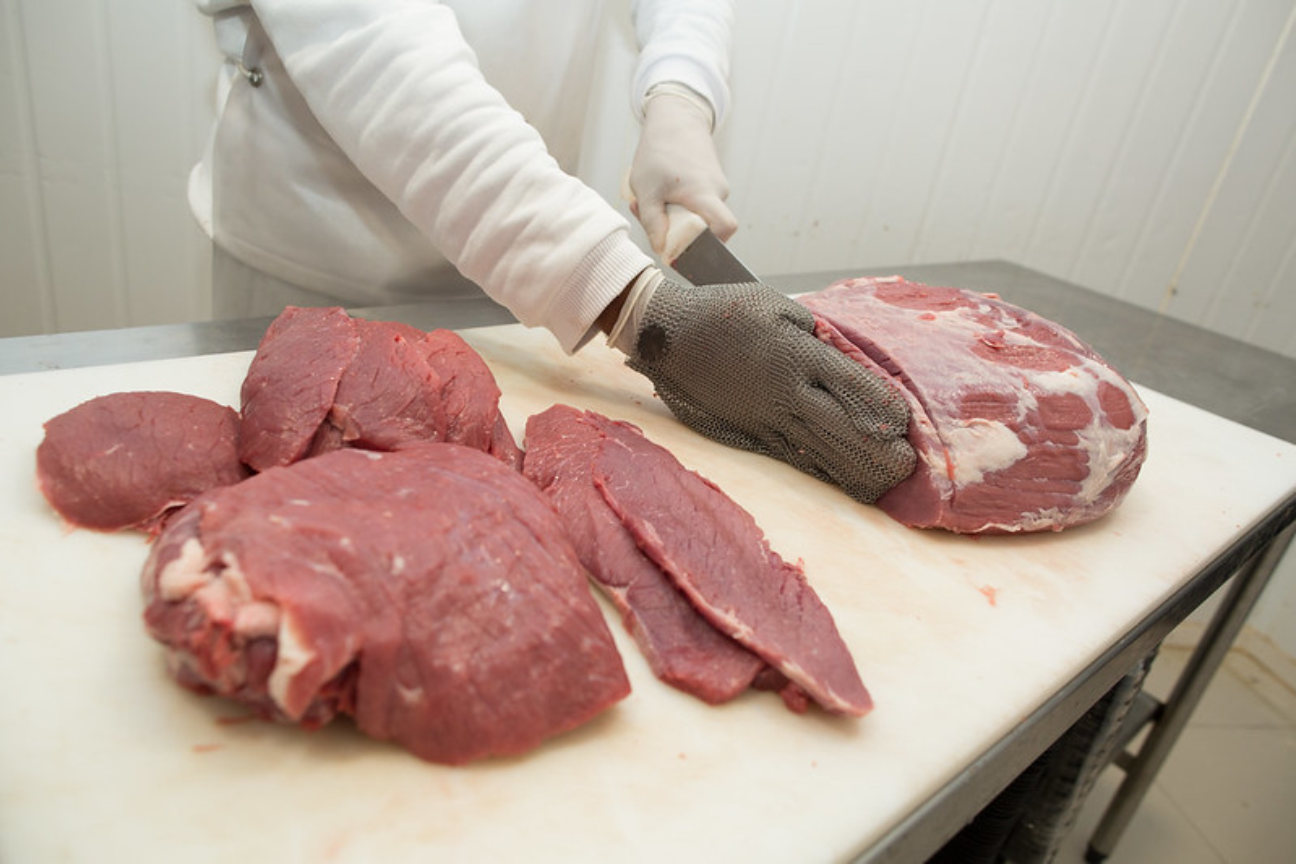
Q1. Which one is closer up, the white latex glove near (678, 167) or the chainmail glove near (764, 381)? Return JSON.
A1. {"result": "chainmail glove"}

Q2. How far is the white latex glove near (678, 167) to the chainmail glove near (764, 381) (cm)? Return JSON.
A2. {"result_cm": 22.9}

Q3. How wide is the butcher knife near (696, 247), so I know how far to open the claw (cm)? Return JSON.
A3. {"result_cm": 3.9}

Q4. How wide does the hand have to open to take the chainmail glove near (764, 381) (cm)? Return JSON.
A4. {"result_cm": 9.8}

